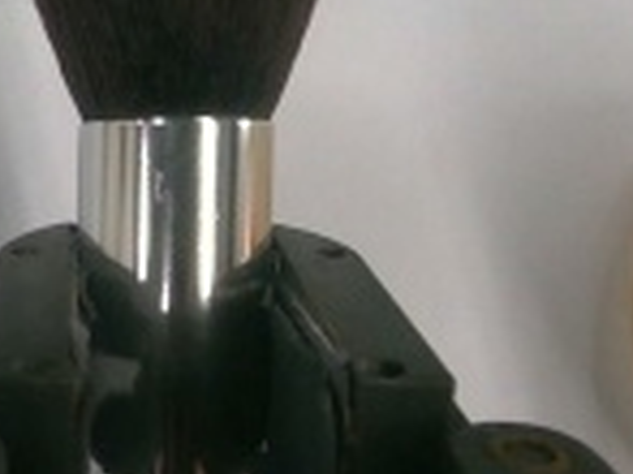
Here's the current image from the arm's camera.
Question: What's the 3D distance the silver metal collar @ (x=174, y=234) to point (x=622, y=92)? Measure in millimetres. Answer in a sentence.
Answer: A straight line from the silver metal collar @ (x=174, y=234) to point (x=622, y=92) would be 149 millimetres long.

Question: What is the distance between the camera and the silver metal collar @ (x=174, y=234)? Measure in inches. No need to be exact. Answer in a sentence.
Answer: The camera is separated from the silver metal collar @ (x=174, y=234) by 4 inches.

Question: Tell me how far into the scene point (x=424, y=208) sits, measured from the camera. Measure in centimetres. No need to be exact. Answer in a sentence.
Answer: Point (x=424, y=208) sits 19 centimetres from the camera.

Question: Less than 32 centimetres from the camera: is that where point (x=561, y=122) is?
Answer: Yep

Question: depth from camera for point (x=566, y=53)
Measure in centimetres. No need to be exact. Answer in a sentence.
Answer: Along the camera's viewing axis, point (x=566, y=53) is 21 centimetres out.

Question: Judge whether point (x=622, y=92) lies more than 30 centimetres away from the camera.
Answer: Nope

